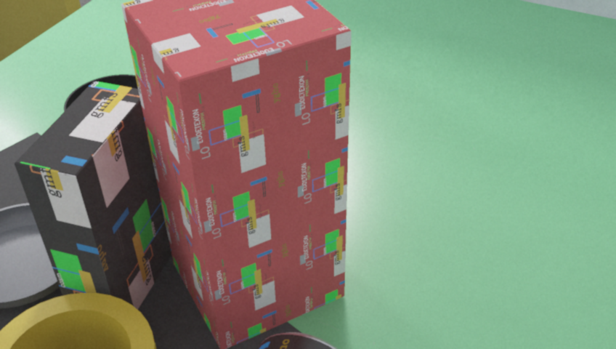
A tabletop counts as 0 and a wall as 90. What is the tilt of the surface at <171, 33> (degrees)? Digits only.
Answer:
0
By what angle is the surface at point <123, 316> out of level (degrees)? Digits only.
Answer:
0
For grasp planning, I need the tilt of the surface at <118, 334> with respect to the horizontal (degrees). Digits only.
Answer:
90
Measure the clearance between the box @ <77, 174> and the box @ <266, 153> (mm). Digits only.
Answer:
5
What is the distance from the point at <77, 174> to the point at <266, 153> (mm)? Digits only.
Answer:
109
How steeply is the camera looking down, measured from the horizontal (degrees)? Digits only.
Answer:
41
